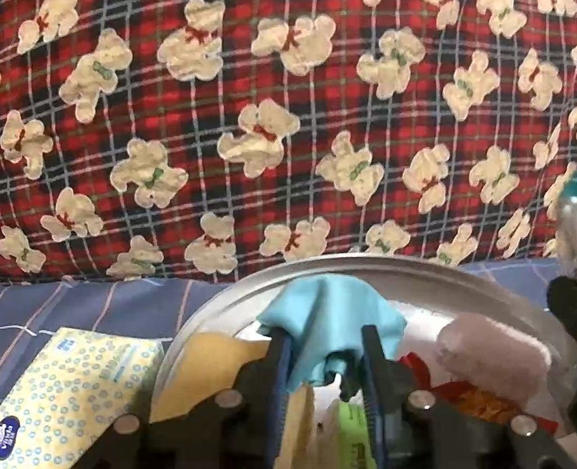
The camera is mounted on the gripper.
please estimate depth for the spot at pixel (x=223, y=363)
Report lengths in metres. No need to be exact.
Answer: 0.13 m
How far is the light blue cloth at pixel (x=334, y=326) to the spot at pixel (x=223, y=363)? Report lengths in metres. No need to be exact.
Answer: 0.06 m
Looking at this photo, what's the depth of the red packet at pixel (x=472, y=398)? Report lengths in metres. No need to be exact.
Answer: 0.15 m
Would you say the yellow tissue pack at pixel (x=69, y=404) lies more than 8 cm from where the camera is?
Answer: Yes
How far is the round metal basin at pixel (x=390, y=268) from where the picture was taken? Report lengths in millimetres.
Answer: 287 mm
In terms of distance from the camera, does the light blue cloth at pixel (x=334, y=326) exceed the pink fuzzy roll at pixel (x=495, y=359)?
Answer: No
